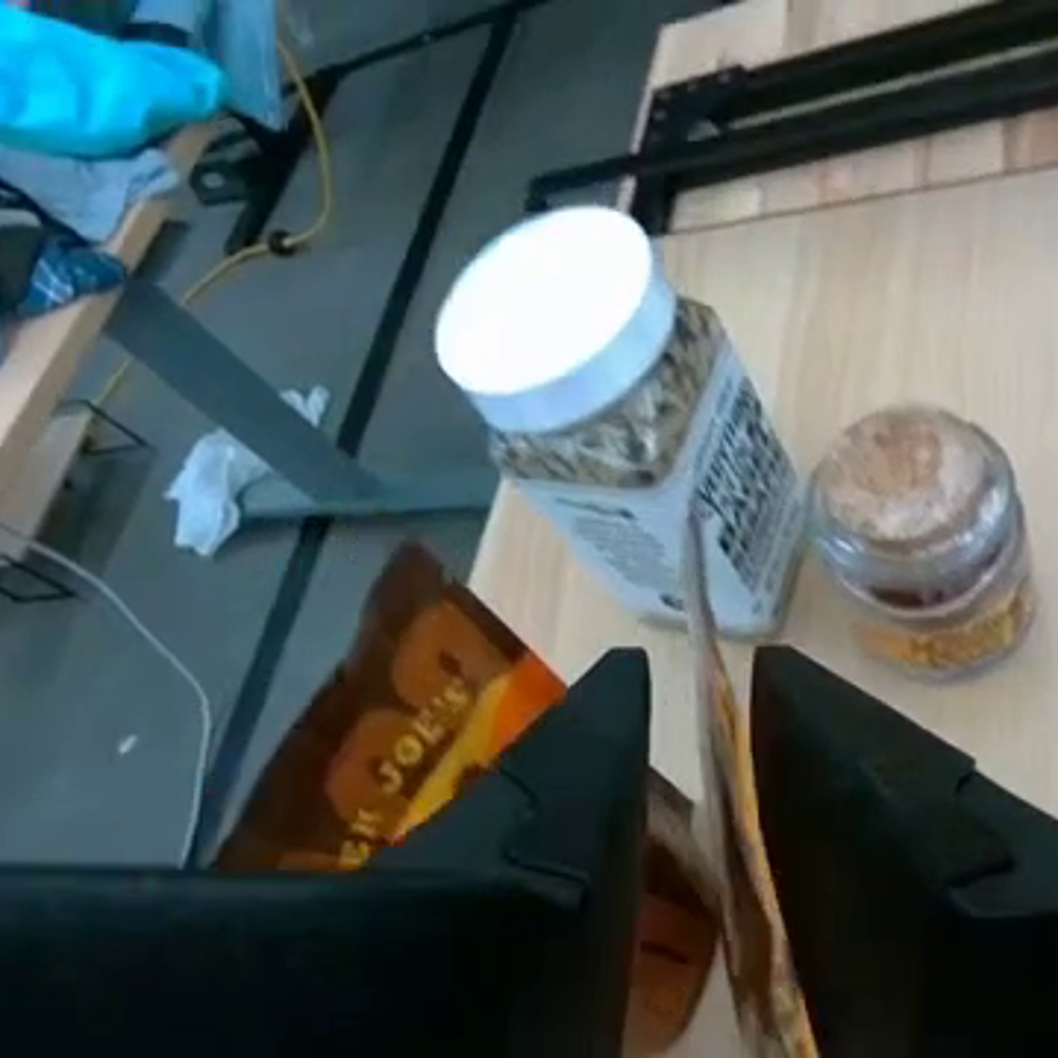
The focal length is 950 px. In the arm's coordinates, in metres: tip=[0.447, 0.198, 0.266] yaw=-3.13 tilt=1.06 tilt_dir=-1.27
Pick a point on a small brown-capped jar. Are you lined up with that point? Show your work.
Small brown-capped jar: at (921, 536)
Where the gripper would land if lowered vertically: (1009, 1042)
Error right in the picture ~ 0.025 m, after correcting for the viewing angle (in raw pixels, the point is left of the landing spot)
Error up in the picture ~ 0.054 m
Picture right, in the arm's axes = (cos(yaw), sin(yaw)) = (cos(-3.13), sin(-3.13)) = (-1.000, -0.012)
Picture up, in the arm's axes = (-sin(yaw), cos(yaw)) = (0.012, -1.000)
Move = error right * picture right + error up * picture up = 0.025 * (-1.000, -0.012) + 0.054 * (0.012, -1.000) = (-0.024, -0.054) m
Goal = tip + move = (0.447, 0.198) + (-0.024, -0.054) = (0.423, 0.144) m
Length of the move = sqrt((-0.024)**2 + (-0.054)**2) = 0.059 m
Lined up (within 0.02 m)? 0.059 >= 0.02, so no
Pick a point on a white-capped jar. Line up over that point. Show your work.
White-capped jar: at (601, 374)
Where the gripper would land if lowered vertically: (1009, 1042)
Error right in the picture ~ -0.015 m
Error up in the picture ~ 0.068 m
Picture right, in the arm's axes = (cos(yaw), sin(yaw)) = (cos(-3.13), sin(-3.13)) = (-1.000, -0.012)
Picture up, in the arm's axes = (-sin(yaw), cos(yaw)) = (0.012, -1.000)
Move = error right * picture right + error up * picture up = -0.015 * (-1.000, -0.012) + 0.068 * (0.012, -1.000) = (0.016, -0.068) m
Goal = tip + move = (0.447, 0.198) + (0.016, -0.068) = (0.463, 0.130) m
Length of the move = sqrt(0.016**2 + (-0.068)**2) = 0.070 m
Already lined up (within 0.02 m)? 0.070 >= 0.02, so no
